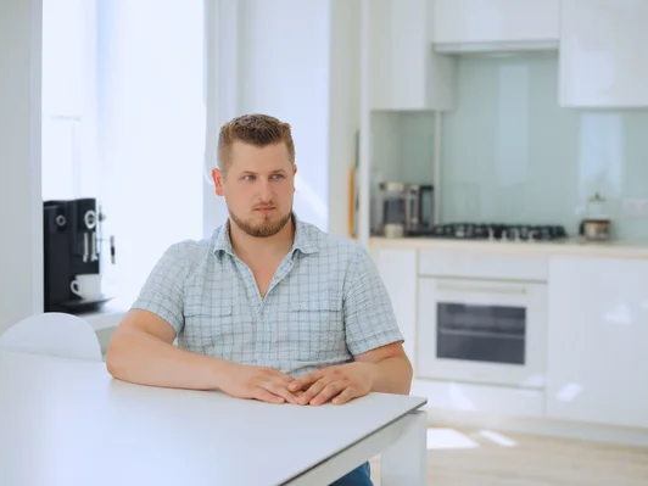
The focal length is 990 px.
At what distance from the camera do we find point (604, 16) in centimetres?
428

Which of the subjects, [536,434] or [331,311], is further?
[536,434]

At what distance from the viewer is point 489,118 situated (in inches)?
196

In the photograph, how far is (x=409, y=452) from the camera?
1734mm

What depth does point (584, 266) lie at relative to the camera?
13.9 ft

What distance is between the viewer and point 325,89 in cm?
424

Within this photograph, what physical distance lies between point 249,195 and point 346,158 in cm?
238

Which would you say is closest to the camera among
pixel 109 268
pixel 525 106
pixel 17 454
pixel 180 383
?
pixel 17 454

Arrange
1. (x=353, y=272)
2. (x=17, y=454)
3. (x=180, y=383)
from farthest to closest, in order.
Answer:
(x=353, y=272) > (x=180, y=383) > (x=17, y=454)

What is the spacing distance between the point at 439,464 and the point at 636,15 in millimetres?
2083

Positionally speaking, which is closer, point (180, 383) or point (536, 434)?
point (180, 383)

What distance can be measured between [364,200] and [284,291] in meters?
2.29

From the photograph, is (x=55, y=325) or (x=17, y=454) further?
(x=55, y=325)

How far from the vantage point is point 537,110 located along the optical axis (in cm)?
488

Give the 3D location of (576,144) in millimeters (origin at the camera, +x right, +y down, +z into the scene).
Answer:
(1231, -481, 4816)

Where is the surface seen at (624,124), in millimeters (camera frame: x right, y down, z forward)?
(1434, -564, 4722)

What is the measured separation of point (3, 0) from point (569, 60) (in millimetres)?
2524

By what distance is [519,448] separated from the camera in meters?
4.15

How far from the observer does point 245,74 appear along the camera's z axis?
435 cm

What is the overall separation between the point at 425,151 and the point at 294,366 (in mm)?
3090

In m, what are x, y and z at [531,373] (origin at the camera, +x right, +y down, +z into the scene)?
(0.91, 0.57, 4.34)

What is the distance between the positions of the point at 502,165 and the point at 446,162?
0.95ft

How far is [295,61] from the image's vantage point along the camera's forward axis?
14.1 ft
